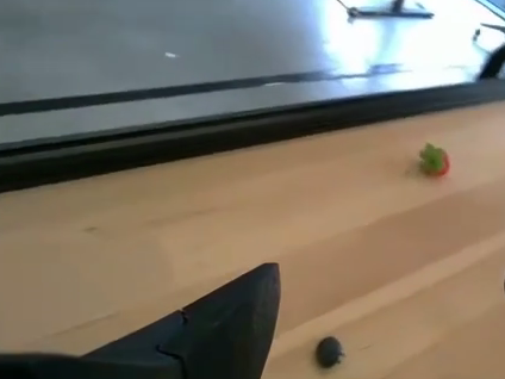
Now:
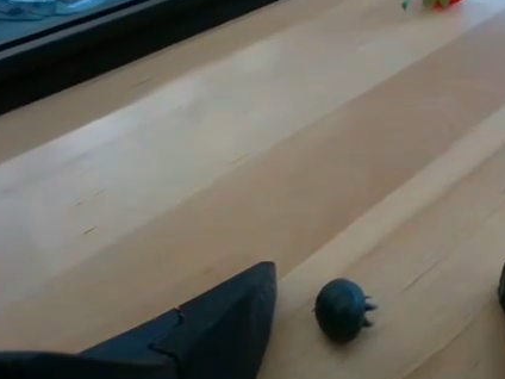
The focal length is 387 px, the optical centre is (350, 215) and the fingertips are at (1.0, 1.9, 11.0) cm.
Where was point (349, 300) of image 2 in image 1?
[334, 347]
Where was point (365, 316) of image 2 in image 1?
[339, 358]
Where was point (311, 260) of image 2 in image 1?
[315, 320]
